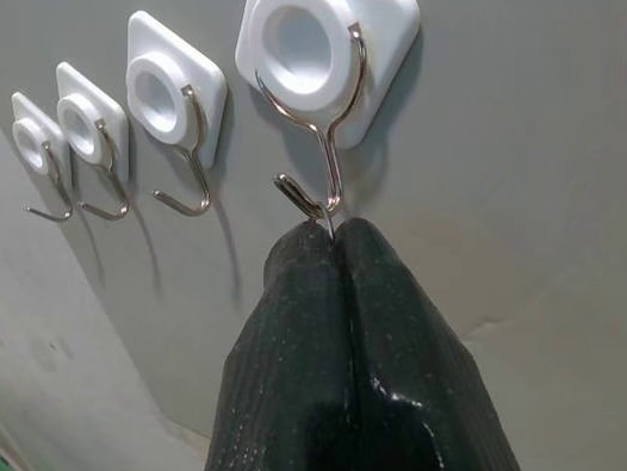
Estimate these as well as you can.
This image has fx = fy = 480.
Tell me how far it is between pixel (393,280) and pixel (377,125). (in cm) Reply in plain English.
Around 5.7 cm, point to point.
Does pixel (494,203) sit beyond the 5 cm mark from the camera? True or false?
true
Please report the distance between the lens and pixel (603,175). (in cm) Reply in plain English.
Pixel (603,175) sits about 9.7 cm away.
Say which is more distant from the camera: pixel (414,348) or pixel (377,125). Reply in plain English.
That's pixel (377,125).
